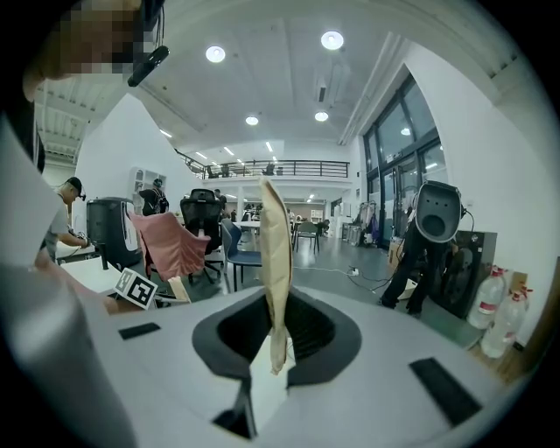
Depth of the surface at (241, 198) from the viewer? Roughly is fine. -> 6.0 metres
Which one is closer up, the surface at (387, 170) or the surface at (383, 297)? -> The surface at (383, 297)
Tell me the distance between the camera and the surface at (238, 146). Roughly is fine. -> 6.8 metres
